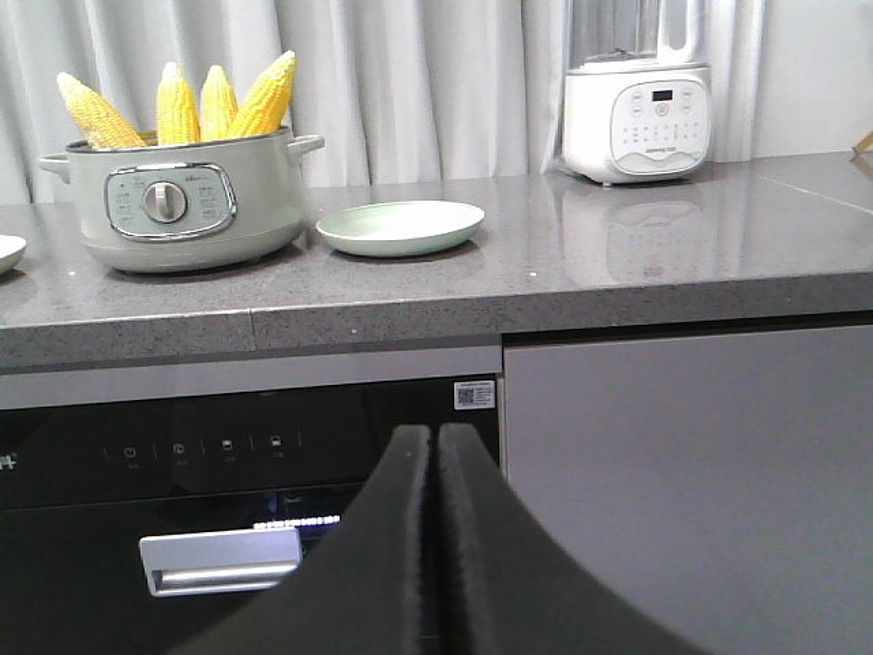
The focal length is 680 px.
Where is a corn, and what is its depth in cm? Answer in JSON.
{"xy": [176, 105], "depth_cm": 81.7}
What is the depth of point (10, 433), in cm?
65.6
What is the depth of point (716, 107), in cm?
117.7
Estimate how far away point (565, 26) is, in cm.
111.7
